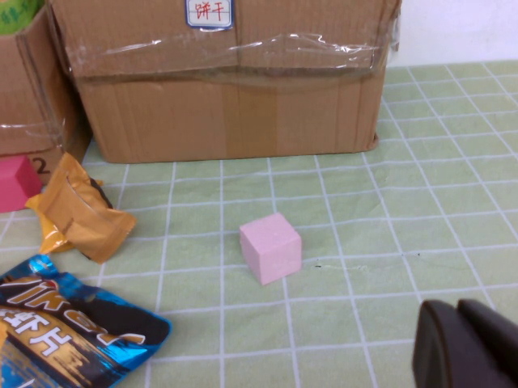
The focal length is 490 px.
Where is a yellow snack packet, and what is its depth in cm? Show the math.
Pixel: (74, 202)
Edge pixels: (50, 179), (119, 246)
Span in the image = √((119 - 50)² + (246 - 179)²) = 96 px
Actual span ≈ 8.1 cm
Distance from the camera = focal length · actual span / span in the image = 490 · 8.1 / 96 = 41.3 cm
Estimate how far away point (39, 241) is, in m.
0.43
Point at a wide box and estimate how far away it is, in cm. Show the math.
Pixel: (286, 82)
Edge pixels: (75, 81), (383, 81)
Span in the image = 383 - 75 = 308 px
Actual span ≈ 28.1 cm
Distance from the camera = focal length · actual span / span in the image = 490 · 28.1 / 308 = 44.7 cm
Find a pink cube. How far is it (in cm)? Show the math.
Pixel: (270, 242)
Edge pixels: (260, 219), (284, 276)
Span in the image = √((284 - 260)² + (276 - 219)²) = 62 px
Actual span ≈ 4.8 cm
Distance from the camera = focal length · actual span / span in the image = 490 · 4.8 / 62 = 37.9 cm
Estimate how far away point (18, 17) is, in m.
0.42
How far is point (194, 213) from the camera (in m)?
0.45
